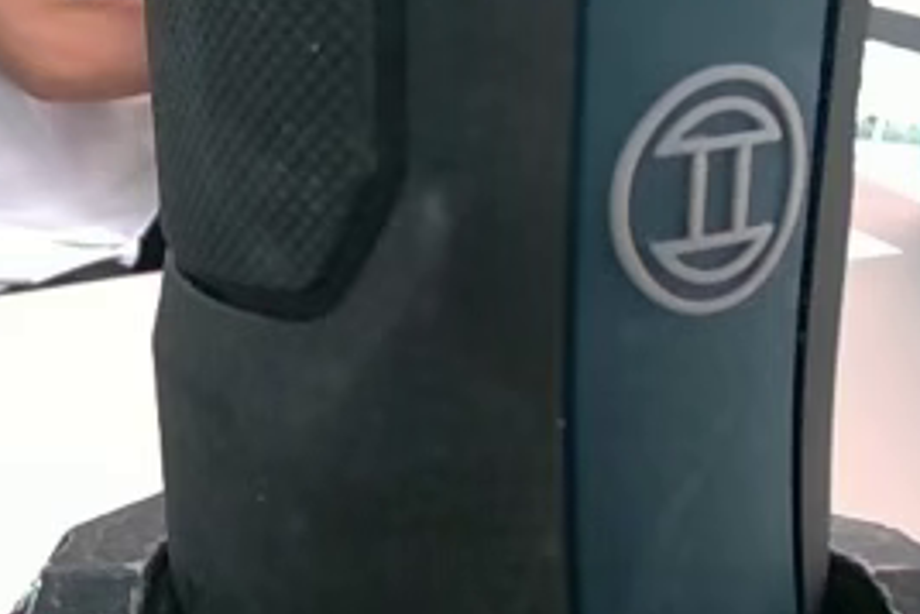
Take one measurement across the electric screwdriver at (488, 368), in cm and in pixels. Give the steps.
Actual size: about 3.4 cm
Opposite edges: (159, 368), (832, 368)
Size in the image = 832 - 159 = 673 px
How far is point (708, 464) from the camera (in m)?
0.064
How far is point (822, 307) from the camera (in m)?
0.065
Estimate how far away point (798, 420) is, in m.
0.066
